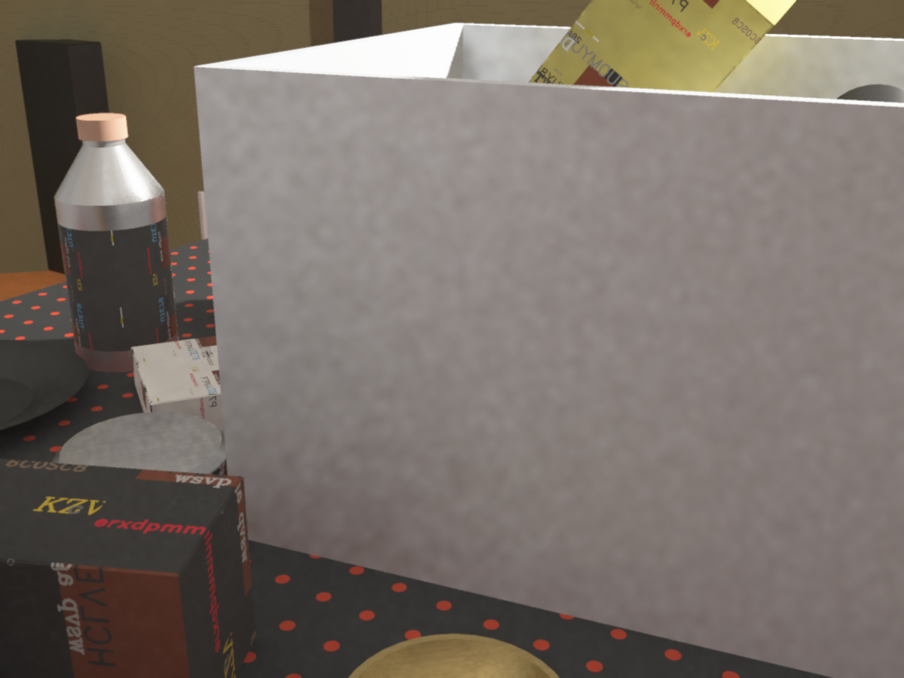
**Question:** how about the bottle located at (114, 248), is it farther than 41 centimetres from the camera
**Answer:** Yes

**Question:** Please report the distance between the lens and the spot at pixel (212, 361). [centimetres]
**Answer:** 60.7 centimetres

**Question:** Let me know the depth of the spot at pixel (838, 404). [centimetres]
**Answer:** 34.9 centimetres

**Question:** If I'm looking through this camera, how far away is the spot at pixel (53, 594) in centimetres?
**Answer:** 32.6 centimetres

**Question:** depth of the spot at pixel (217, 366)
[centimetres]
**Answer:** 60.0 centimetres

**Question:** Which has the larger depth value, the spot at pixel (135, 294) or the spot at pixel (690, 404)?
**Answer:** The spot at pixel (135, 294)

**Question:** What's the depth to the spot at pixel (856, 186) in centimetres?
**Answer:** 32.3 centimetres

